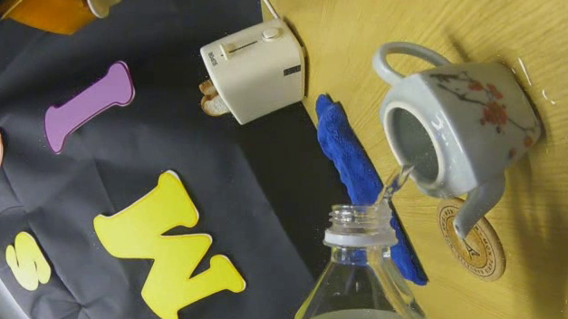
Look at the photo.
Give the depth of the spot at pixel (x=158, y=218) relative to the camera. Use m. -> The spot at pixel (x=158, y=218) sits about 0.569 meters away.
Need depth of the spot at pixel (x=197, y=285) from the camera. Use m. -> 0.553 meters, roughly.
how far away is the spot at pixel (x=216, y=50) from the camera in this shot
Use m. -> 0.400 meters, roughly.
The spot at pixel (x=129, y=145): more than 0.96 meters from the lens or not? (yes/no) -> No
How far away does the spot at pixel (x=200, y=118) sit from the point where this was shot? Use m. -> I'd estimate 0.599 meters.
